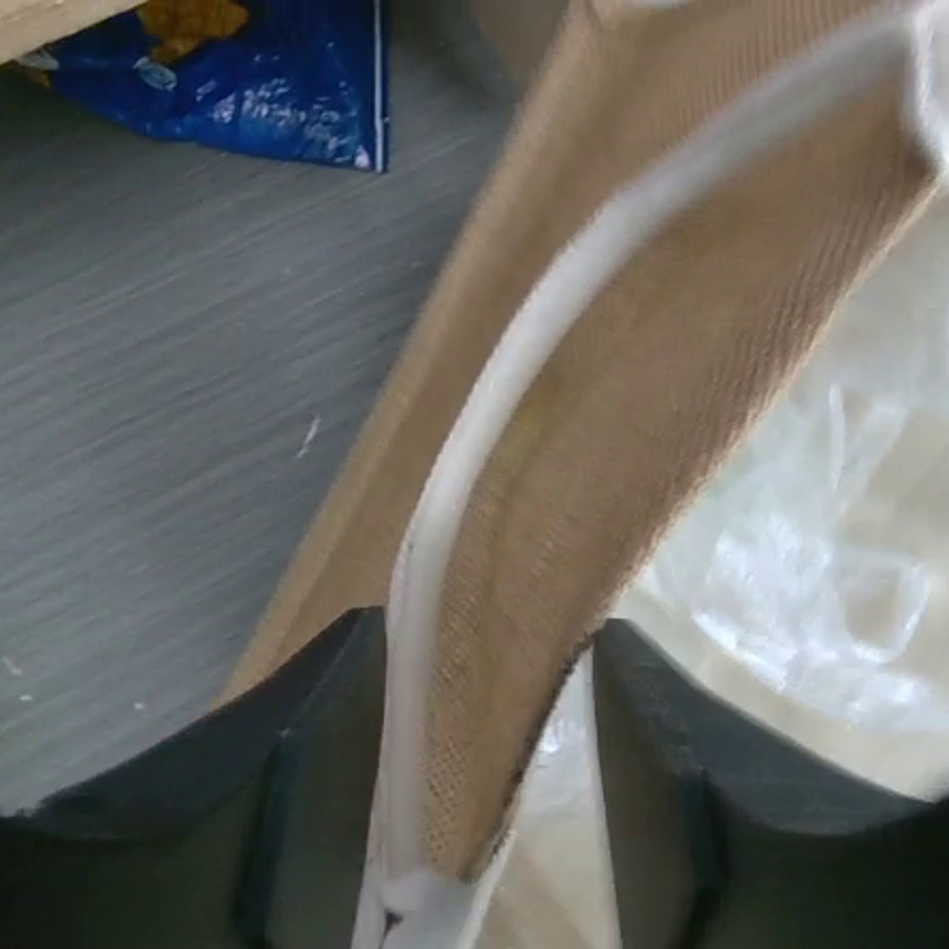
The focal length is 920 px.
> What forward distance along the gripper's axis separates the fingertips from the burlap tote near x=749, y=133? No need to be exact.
Roughly 6 centimeters.
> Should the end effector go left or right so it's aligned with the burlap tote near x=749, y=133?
Right, that's it.
